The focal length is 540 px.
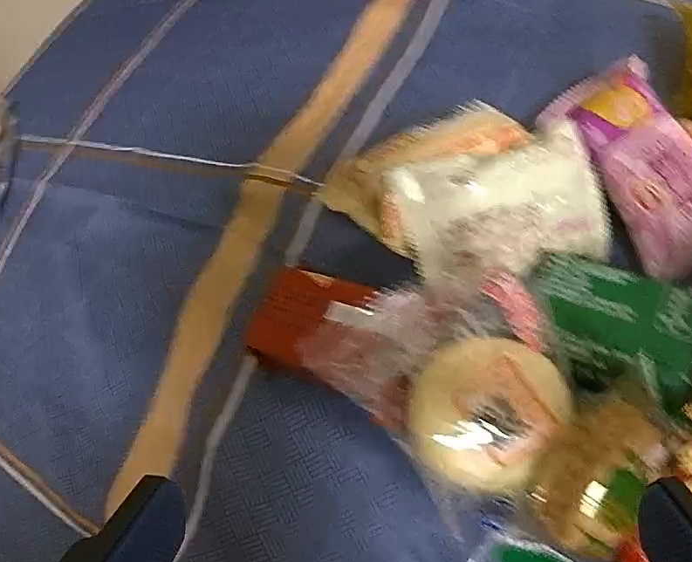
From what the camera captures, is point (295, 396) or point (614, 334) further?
point (295, 396)

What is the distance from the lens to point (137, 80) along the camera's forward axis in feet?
1.351

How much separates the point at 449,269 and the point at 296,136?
0.141 metres

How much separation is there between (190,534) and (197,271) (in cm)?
13.8

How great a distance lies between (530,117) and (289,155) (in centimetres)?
13.9

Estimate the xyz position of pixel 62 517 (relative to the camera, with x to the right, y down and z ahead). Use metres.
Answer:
(-0.159, 0.123, 0.243)

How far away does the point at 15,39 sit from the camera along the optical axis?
0.665 metres

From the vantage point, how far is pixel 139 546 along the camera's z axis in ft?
0.264

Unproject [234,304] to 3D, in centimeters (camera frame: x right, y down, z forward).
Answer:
(-5.7, 1.2, 27.0)

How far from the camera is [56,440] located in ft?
0.872

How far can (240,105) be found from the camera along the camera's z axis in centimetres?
34.9

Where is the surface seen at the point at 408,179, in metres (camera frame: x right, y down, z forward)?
(0.026, -0.043, 0.224)

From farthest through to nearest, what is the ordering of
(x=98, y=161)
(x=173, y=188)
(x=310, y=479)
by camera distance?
(x=98, y=161)
(x=173, y=188)
(x=310, y=479)

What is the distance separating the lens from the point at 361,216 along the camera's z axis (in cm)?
24.0

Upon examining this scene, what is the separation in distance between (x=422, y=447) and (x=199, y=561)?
12.1 cm

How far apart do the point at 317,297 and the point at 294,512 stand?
0.306ft

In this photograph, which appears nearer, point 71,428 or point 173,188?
point 71,428

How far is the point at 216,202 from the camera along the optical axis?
1.012ft

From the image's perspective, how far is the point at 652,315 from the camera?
17.8 centimetres

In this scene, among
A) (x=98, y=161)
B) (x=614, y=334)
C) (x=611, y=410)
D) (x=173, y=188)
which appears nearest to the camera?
(x=611, y=410)

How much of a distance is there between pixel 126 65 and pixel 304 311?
346 millimetres

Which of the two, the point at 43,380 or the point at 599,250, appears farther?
the point at 43,380

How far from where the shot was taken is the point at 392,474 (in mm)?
209
